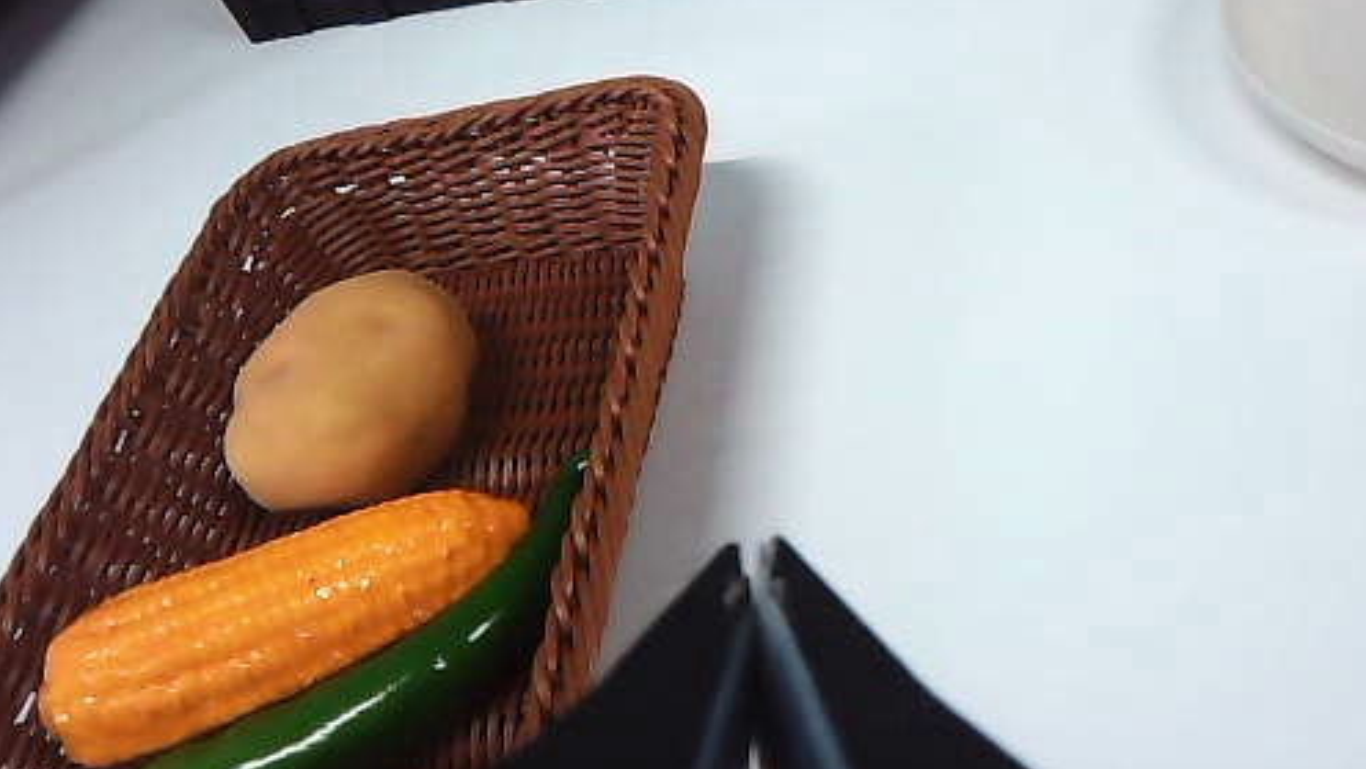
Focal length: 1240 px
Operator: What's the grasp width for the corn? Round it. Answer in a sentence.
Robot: The real-world width of the corn is close to 4 centimetres.
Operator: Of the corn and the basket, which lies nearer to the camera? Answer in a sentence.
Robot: Depth-wise, of the corn and the basket, the nearer is the corn.
